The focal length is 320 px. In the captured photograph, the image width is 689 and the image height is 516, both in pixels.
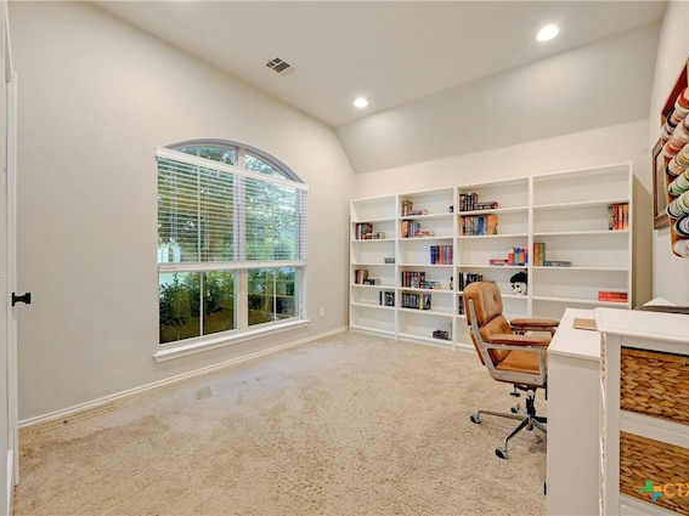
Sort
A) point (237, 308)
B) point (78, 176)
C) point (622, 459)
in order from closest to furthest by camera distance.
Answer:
1. point (622, 459)
2. point (78, 176)
3. point (237, 308)

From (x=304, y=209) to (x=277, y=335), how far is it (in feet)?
5.34

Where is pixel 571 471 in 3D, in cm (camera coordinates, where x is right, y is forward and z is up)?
(90, 124, -85)

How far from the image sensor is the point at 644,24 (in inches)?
96.9

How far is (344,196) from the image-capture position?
190 inches

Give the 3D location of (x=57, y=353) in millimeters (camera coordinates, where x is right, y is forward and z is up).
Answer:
(-2015, 2344, -676)

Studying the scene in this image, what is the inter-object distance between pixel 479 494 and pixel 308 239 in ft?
10.7

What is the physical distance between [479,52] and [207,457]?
372 centimetres

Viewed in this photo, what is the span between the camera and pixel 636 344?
2.66 ft

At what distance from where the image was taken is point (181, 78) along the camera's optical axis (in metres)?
3.03

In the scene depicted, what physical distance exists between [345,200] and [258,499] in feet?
12.8

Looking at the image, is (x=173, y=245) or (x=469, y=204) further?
(x=469, y=204)

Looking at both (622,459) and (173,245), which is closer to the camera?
(622,459)

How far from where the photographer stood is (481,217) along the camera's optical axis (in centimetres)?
376

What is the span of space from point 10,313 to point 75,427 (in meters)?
1.17

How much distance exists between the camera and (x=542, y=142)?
351cm

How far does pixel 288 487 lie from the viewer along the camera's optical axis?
1596mm

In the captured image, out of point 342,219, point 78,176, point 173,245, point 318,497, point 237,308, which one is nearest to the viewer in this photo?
point 318,497

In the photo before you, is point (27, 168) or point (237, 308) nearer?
point (27, 168)

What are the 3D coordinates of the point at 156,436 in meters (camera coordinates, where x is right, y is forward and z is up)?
(-1.18, 2.07, -1.13)

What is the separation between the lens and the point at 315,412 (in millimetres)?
2353

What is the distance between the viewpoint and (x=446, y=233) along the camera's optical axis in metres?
4.16

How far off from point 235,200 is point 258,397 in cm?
203
